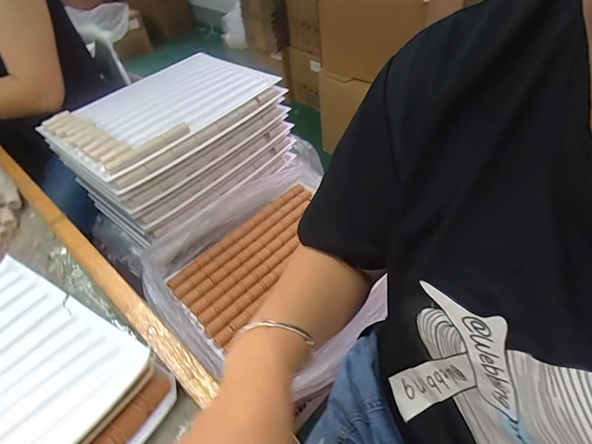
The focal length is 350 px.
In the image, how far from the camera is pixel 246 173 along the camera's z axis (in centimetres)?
85.6

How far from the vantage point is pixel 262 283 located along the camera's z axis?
2.357 feet

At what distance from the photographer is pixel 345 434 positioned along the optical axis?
1.338 ft

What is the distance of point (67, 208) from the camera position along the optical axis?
91.3 centimetres

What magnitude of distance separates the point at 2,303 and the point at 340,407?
435mm

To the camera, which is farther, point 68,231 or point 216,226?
point 216,226

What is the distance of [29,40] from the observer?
0.769 metres

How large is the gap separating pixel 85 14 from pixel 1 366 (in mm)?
1335

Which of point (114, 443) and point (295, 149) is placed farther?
point (295, 149)

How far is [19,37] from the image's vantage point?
74.5cm

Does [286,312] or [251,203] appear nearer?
[286,312]

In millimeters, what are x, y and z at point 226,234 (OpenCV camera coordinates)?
(-170, 31, 858)

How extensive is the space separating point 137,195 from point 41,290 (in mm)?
253

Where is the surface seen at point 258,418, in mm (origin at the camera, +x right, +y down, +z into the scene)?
(-22, 117, 208)

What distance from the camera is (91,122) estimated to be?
28.78 inches

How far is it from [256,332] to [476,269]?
0.524 ft

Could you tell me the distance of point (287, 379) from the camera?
0.234 meters

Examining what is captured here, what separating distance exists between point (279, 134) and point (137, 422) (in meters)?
0.704

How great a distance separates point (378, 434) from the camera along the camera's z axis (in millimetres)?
390

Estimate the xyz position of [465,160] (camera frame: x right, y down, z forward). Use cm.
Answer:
(9.5, -3.5, 19.7)

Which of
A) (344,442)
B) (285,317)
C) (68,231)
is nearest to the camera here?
(285,317)

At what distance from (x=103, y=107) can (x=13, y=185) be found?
0.892 feet

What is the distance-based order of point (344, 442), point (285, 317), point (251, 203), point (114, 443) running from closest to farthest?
point (285, 317) → point (114, 443) → point (344, 442) → point (251, 203)
